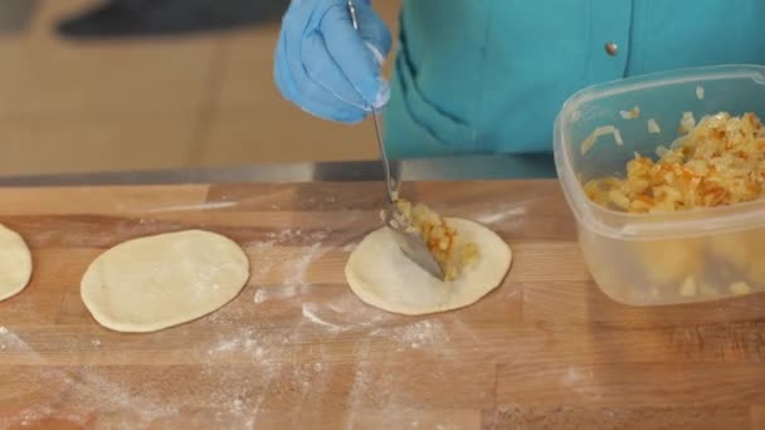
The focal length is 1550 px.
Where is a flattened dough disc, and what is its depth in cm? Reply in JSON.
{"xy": [164, 281], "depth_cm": 112.7}
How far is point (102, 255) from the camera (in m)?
1.146
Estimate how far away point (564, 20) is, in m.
1.095
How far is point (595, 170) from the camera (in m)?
1.088
